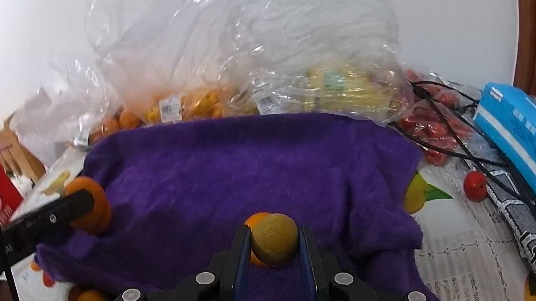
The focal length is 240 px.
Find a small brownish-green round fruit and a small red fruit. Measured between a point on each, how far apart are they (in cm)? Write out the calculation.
Small brownish-green round fruit: pixel (275, 238), depth ≈ 10.7 cm
Small red fruit: pixel (474, 186), depth ≈ 16.3 cm
Difference across the image ≈ 17.9 cm
Depth difference = 16.3 - 10.7 = 5.6 cm
Total distance = √(difference across the image² + depth difference²) = √(17.9² + 5.6²) = 18.8 cm
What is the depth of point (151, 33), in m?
0.212
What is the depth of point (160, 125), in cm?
28.2
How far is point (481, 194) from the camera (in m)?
0.161
